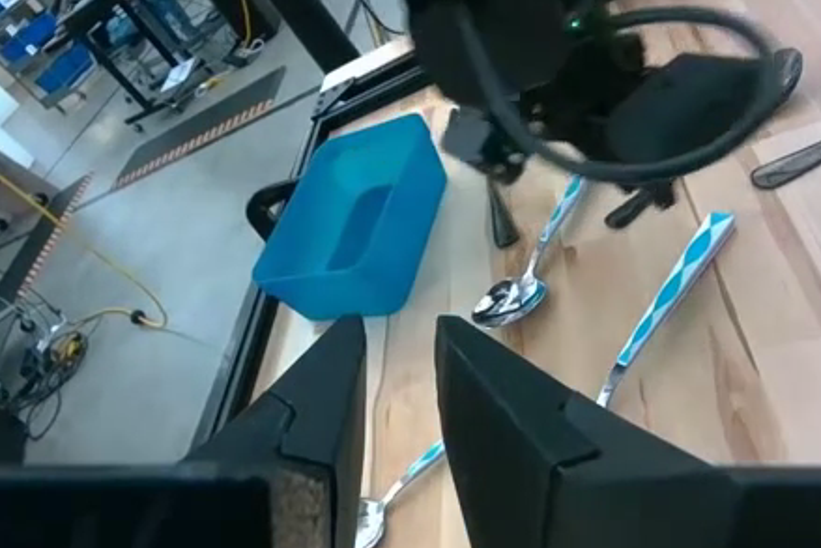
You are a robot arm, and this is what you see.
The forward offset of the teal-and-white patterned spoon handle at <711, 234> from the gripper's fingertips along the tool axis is 241 mm.
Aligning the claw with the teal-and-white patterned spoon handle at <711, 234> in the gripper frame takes 207 mm right and 67 mm down.
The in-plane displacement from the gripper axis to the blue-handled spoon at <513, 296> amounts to 102 mm right and 123 mm down.
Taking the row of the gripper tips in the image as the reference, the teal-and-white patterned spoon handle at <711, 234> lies above it.
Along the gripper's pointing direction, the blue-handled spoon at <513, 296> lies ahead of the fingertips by 273 mm.
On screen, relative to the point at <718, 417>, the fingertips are higher.
